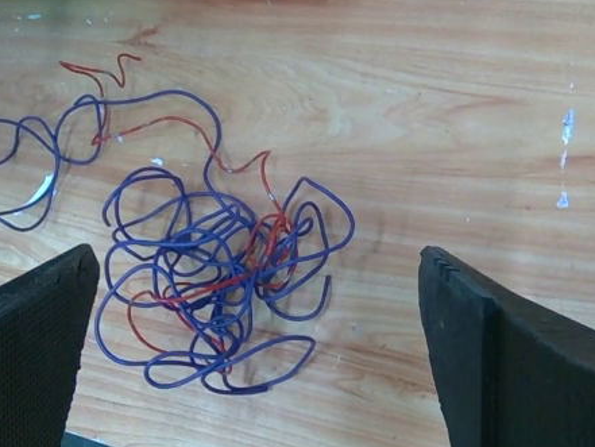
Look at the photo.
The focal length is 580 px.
* **point (468,34) observed depth (centimetres):** 26
* **camera-to-point (485,264) distance (centimetres):** 25
* **point (443,265) observed depth (centimetres):** 13
* **Distance (point (443,265), point (85,155)) (centimetres):** 23
* **nearest pick (point (494,192), point (85,155)):** point (494,192)
* **point (201,89) camera depth (centimetres):** 29
